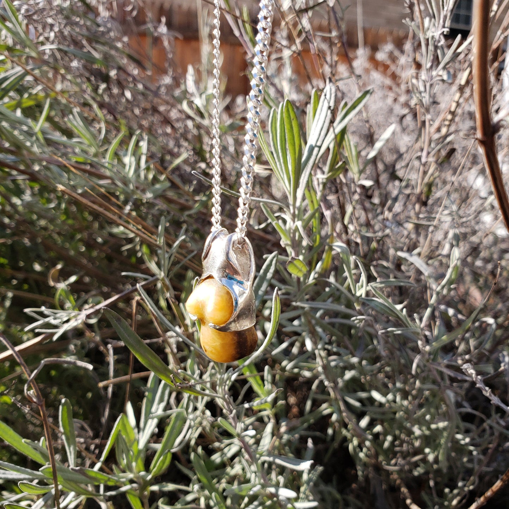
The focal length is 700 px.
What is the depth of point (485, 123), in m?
0.157
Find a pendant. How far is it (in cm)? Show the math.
Pixel: (226, 298)
Edges: (225, 229), (226, 361)
Size in pixels = sqrt((226 - 225)^2 + (361 - 229)^2) = 132 px
True size ≈ 3.8 cm
Distance = focal length * true size / size in pixels = 700 * 3.8 / 132 = 20.2 cm
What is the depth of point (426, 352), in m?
0.242
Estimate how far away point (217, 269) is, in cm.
20.0
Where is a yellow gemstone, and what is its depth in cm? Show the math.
Pixel: (228, 343)
Edges: (201, 343), (257, 342)
Size in pixels = sqrt((257 - 201)^2 + (343 - 342)^2) = 56 px
True size ≈ 1.6 cm
Distance = focal length * true size / size in pixels = 700 * 1.6 / 56 = 20.0 cm
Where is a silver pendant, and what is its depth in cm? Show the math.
Pixel: (232, 275)
Edges: (221, 228), (244, 329)
Size in pixels = sqrt((244 - 221)^2 + (329 - 228)^2) = 104 px
True size ≈ 3.0 cm
Distance = focal length * true size / size in pixels = 700 * 3.0 / 104 = 20.2 cm
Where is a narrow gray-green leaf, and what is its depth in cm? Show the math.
Pixel: (292, 145)
Edges: (289, 100), (293, 202)
Size in pixels = sqrt((293 - 289)^2 + (202 - 100)^2) = 102 px
True size ≈ 3.1 cm
Distance = focal length * true size / size in pixels = 700 * 3.1 / 102 = 21.3 cm
